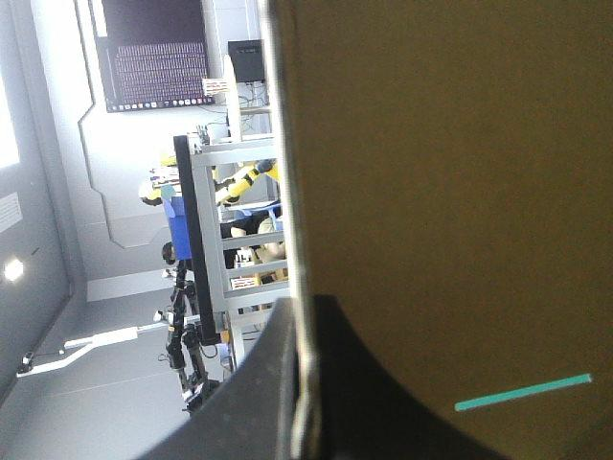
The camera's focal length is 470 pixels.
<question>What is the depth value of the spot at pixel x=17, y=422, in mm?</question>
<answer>3772 millimeters</answer>
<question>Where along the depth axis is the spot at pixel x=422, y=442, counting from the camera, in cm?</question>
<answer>6.1 centimeters</answer>
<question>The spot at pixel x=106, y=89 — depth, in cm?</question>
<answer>473.8 centimeters</answer>
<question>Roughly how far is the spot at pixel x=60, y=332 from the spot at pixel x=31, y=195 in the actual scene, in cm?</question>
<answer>139.1 centimeters</answer>
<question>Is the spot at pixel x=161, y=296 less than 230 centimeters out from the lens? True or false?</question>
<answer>False</answer>
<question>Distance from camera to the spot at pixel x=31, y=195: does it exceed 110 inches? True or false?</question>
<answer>True</answer>
